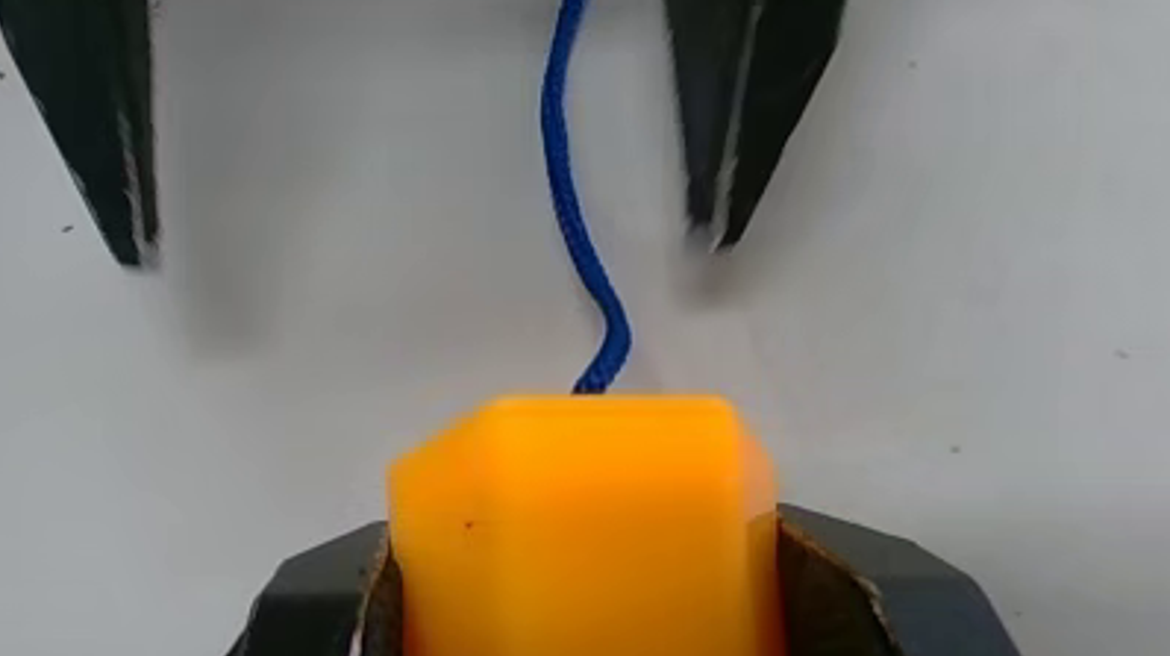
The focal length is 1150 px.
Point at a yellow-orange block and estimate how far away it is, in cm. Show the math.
Pixel: (595, 651)
Opposite edges: (404, 616), (777, 599)
Apparent size = sqrt((777 - 404)**2 + (616 - 599)**2) = 373 px
Real size ~ 2.8 cm
Distance = focal length * real size / apparent size = 1150 * 2.8 / 373 = 8.6 cm
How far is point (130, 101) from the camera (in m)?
0.091
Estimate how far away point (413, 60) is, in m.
0.122
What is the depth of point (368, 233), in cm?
11.6
